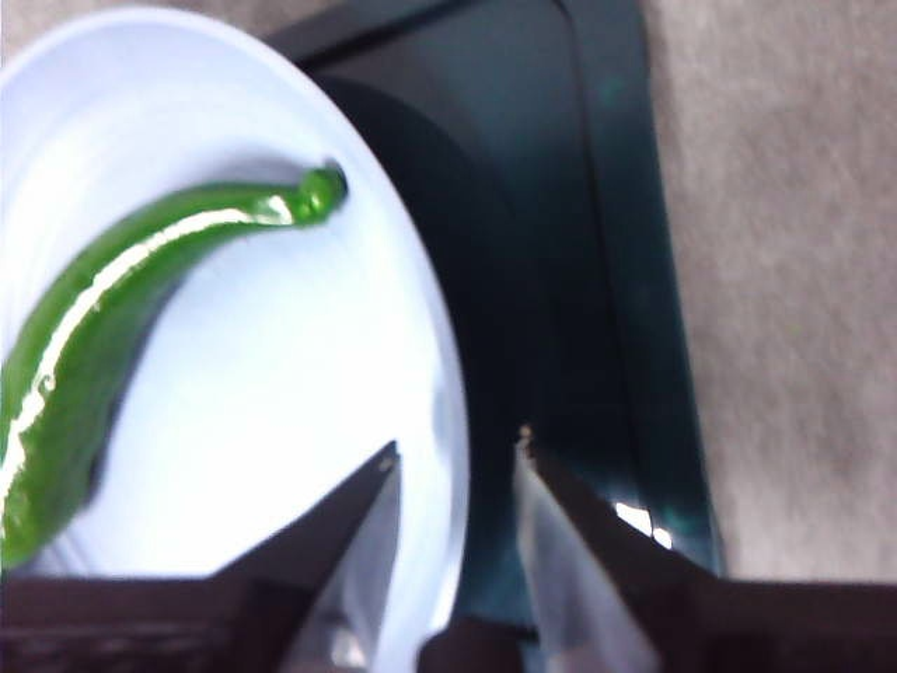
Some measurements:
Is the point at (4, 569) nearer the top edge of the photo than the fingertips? no
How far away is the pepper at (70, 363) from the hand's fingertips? 11.6 centimeters
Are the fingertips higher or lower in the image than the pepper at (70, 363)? lower
